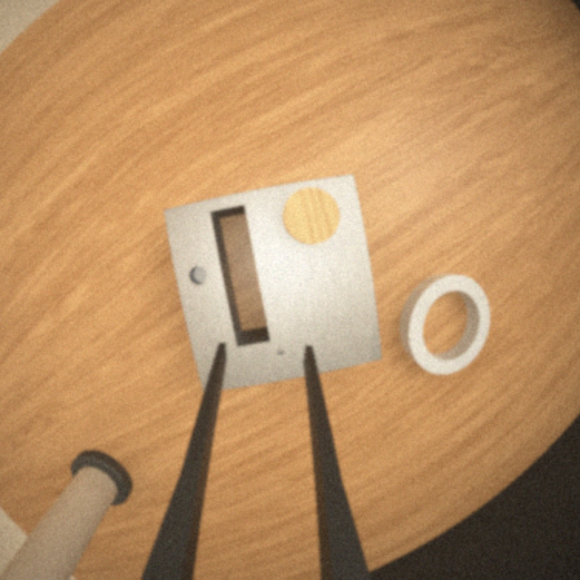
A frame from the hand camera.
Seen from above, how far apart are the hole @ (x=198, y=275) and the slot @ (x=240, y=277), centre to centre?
0.03 meters.
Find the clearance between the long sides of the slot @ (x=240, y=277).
0.03 meters.
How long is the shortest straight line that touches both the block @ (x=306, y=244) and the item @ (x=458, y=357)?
0.04 meters.
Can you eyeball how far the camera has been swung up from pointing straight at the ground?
8°.
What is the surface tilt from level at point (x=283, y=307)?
0°.
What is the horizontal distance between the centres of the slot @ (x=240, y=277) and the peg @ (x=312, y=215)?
0.07 meters.
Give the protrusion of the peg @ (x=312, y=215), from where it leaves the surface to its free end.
0.01 meters.
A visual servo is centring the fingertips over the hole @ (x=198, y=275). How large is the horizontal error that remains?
0.06 meters.
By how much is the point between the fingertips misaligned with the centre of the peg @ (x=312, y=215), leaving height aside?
0.08 meters.
